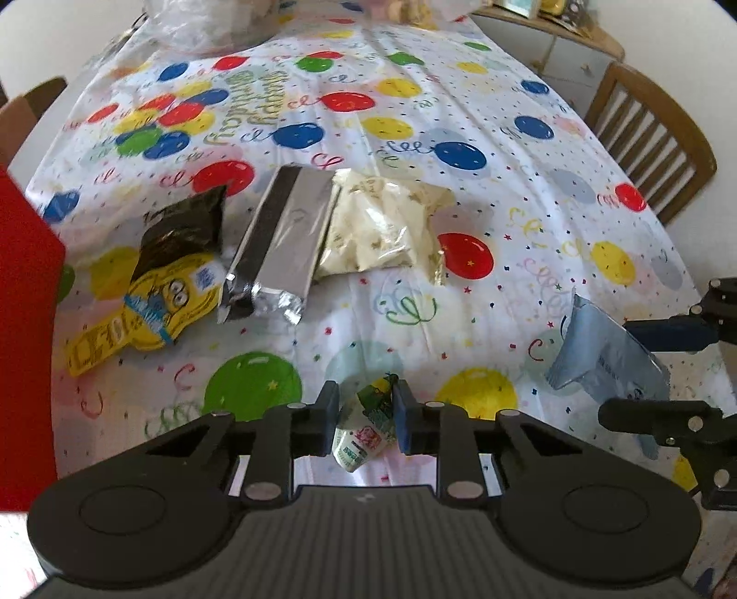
> Who's farther from the camera here, pixel (601, 440) or pixel (614, 278)?
pixel (614, 278)
> Looking at this photo, would you say pixel (511, 436) is nearer to the camera than pixel (313, 79)?
yes
> the depth at pixel (594, 262)? Answer in centimeters. Just the number.
22.1
> In terms of depth, which comes first from the camera: pixel (218, 169) or pixel (423, 546)?
pixel (423, 546)
> How far is pixel (614, 278) to pixel (511, 436)? Answer in centimeters. Just the number.
21.7
> How far apart, point to point, are pixel (423, 546) and pixel (218, 169)? Answer in centimeters. Just the number.
27.0
